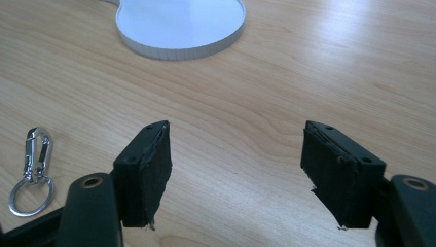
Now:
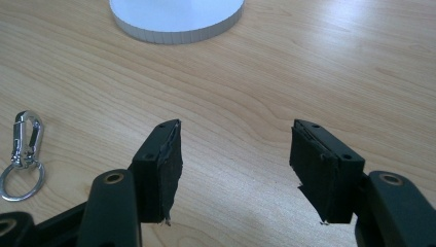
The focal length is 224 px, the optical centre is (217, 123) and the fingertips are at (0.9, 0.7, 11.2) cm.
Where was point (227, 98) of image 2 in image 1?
[230, 113]
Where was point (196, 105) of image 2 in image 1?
[201, 120]
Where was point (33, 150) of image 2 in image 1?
[43, 166]
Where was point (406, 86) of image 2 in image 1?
[403, 101]
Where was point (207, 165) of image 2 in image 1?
[212, 179]
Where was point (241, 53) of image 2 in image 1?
[243, 68]
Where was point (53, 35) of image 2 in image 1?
[62, 52]
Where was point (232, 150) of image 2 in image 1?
[237, 165]
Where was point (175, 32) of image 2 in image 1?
[179, 49]
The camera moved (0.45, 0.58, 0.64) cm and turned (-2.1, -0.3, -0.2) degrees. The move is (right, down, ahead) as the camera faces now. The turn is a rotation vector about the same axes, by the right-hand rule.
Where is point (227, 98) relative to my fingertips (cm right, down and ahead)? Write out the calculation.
Match in image 1: (230, 113)
Lens distortion: small
Corrected for the turn = (230, 113) rotated by (2.1, 0.3, 0.2) degrees = (231, 105)
Disparity in y = 105 - 98 = 7 px, too small to triangulate
Depth ~ 20.6 cm
Right of the camera = (x - centre x) * depth / focal length = (227 - 217) * 20.6 / 224 = 0.9 cm
Down from the camera = (y - centre y) * depth / focal length = (98 - 123) * 20.6 / 224 = -2.3 cm
From the fingertips = (right, down, depth) - fingertips = (0.9, -2.3, 20.6) - (0.9, 0.7, 11.2) = (0.0, -3.0, 9.4) cm
Between the fingers? no
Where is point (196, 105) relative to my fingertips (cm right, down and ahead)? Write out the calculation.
Match in image 1: (201, 120)
Lens distortion: small
Corrected for the turn = (201, 120) rotated by (2.1, 0.3, 0.2) degrees = (202, 112)
Disparity in y = 112 - 105 = 7 px, too small to triangulate
Depth ~ 20.1 cm
Right of the camera = (x - centre x) * depth / focal length = (196 - 217) * 20.1 / 224 = -1.9 cm
Down from the camera = (y - centre y) * depth / focal length = (105 - 123) * 20.1 / 224 = -1.6 cm
From the fingertips = (right, down, depth) - fingertips = (-1.9, -1.6, 20.1) - (0.9, 0.7, 11.2) = (-2.8, -2.3, 8.9) cm
Between the fingers? no
